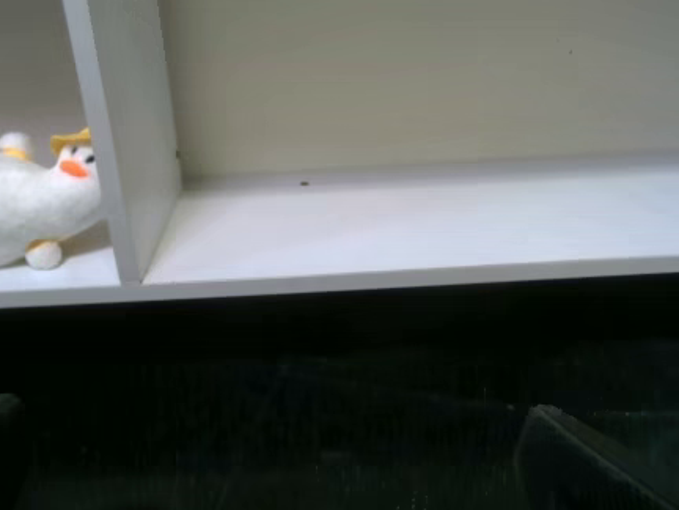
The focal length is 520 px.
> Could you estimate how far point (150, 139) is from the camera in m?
In camera coordinates, point (150, 139) has a depth of 0.336 m.
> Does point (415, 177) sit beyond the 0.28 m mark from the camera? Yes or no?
Yes
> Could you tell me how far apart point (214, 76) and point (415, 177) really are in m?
The Euclidean distance from point (214, 76) to point (415, 177) measures 0.189 m.
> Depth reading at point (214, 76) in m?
In this image, the depth of point (214, 76) is roughly 0.413 m.
